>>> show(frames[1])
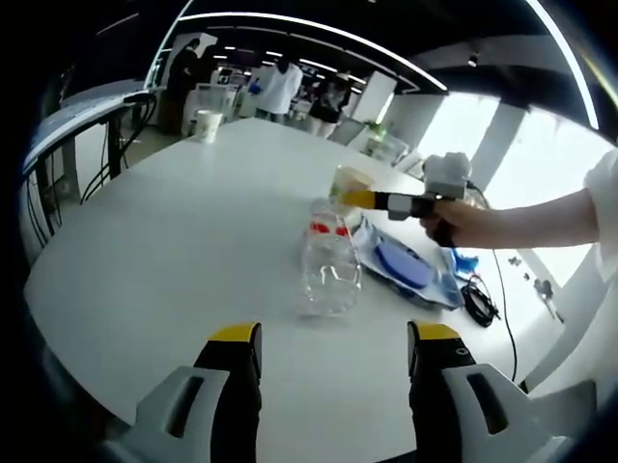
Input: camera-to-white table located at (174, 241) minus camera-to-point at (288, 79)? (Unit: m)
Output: approximately -1.395m
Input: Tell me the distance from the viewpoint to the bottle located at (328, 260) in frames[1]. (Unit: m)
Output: approximately 0.194m
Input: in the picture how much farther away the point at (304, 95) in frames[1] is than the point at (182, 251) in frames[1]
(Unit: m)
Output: approximately 2.636m
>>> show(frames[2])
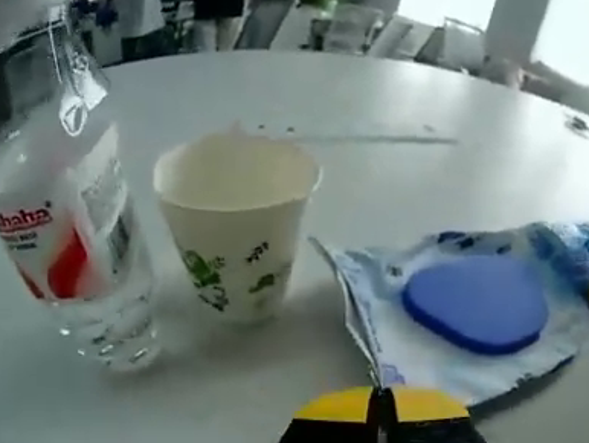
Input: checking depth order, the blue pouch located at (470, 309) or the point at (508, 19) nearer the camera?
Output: the blue pouch located at (470, 309)
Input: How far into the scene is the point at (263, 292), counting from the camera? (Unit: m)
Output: approximately 0.147m
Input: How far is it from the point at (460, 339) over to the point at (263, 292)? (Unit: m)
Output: approximately 0.106m
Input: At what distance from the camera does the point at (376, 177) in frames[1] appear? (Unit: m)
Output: approximately 0.743m
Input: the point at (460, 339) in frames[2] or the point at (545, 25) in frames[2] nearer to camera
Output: the point at (460, 339) in frames[2]
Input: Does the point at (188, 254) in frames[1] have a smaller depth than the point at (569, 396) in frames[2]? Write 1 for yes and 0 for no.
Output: 0
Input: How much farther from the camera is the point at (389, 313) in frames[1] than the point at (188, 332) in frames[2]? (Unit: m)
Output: 0.068m
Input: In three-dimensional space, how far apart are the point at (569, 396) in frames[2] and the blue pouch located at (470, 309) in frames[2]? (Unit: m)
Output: approximately 0.091m
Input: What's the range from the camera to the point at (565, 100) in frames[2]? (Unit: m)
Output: approximately 1.666m
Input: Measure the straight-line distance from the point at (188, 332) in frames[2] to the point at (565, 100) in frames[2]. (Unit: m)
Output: approximately 2.708m
